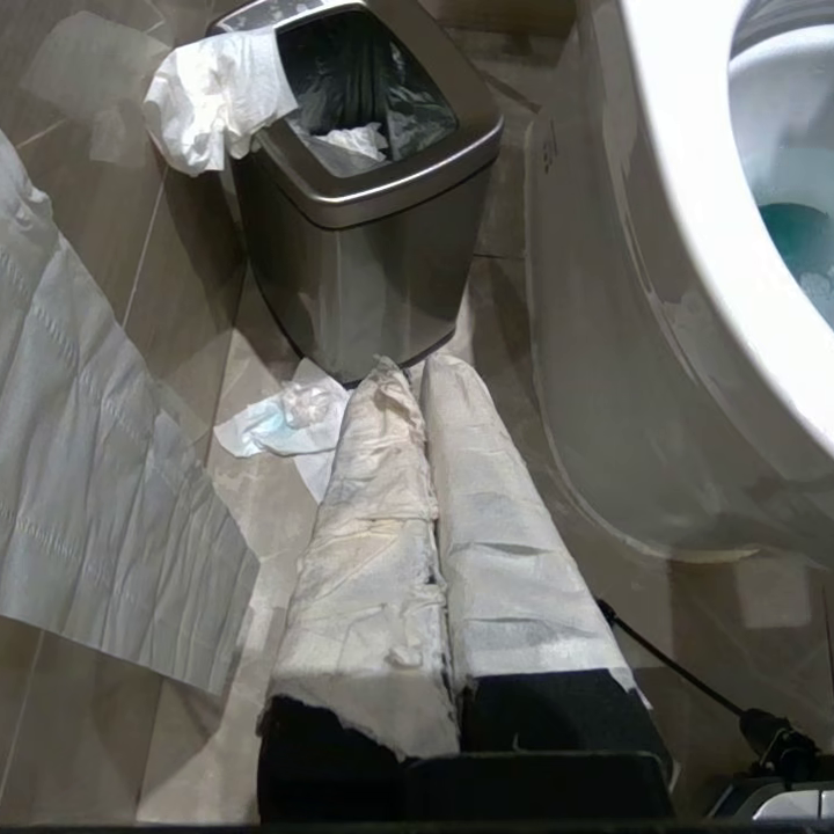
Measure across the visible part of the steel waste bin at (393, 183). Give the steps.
True size ~ 21.6 cm
Edge pixels: (233, 198), (491, 174)
Size in the image = sqrt((491 - 233)**2 + (198 - 174)**2) = 259 px
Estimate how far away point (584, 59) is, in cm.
50.7
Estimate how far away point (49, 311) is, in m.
0.204
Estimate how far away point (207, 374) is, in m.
0.766
